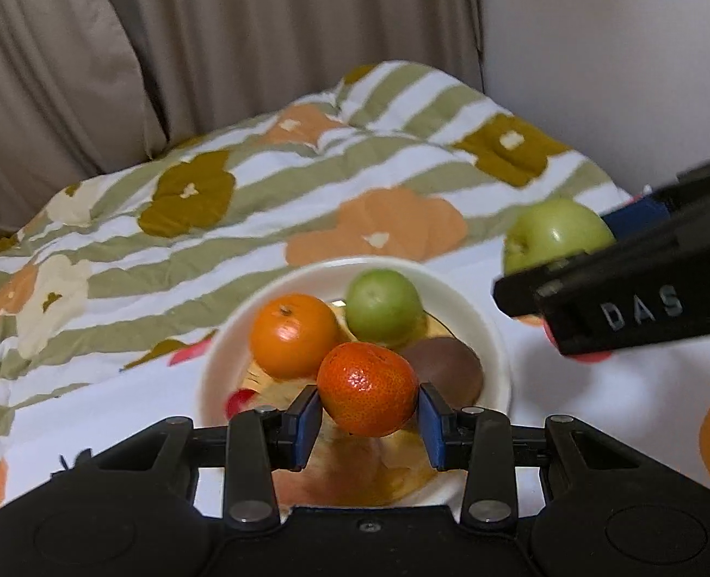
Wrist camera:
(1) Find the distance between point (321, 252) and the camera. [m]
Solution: 0.640 meters
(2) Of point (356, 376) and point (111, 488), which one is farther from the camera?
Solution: Point (356, 376)
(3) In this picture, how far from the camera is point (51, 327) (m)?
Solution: 0.660 meters
